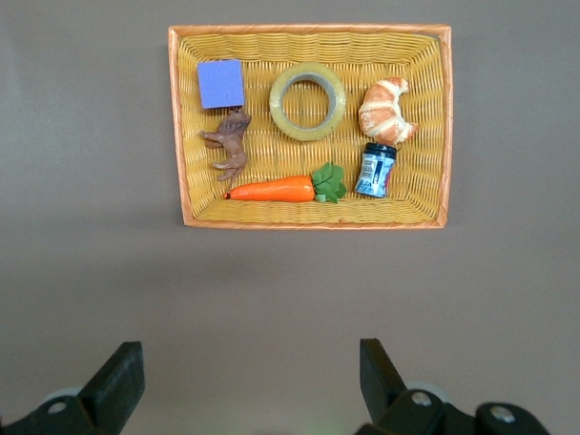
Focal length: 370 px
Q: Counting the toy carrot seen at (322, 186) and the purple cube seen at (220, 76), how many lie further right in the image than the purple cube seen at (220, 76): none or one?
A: one
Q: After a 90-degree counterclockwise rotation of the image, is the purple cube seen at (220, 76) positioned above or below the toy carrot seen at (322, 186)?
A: below
